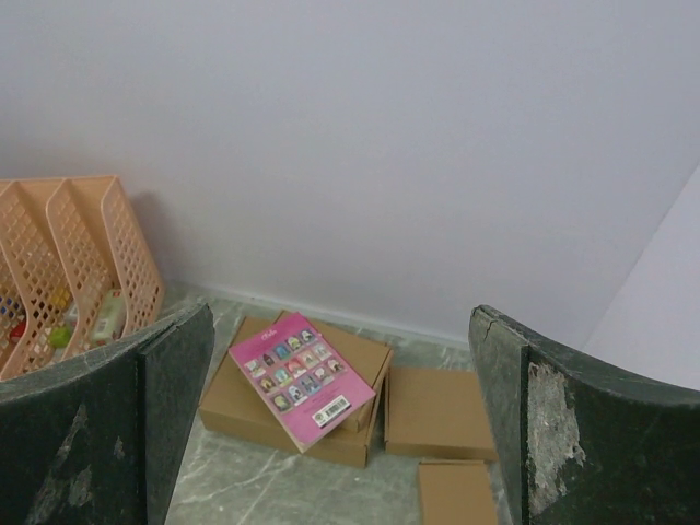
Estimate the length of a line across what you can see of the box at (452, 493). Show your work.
Physical size ≈ 9.5 cm
Opposite edges: (419, 493), (491, 493)
Size in pixels = 491 - 419 = 72 px
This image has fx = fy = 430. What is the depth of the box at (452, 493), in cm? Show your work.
Depth = focal length × physical size / size in pixels = 430 × 9.5 / 72 = 56.7 cm
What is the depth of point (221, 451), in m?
0.645
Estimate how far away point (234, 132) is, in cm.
62.7
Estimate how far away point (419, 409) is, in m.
0.664
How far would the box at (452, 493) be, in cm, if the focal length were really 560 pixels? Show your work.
Depth = focal length × physical size / size in pixels = 560 × 9.5 / 72 = 73.9 cm
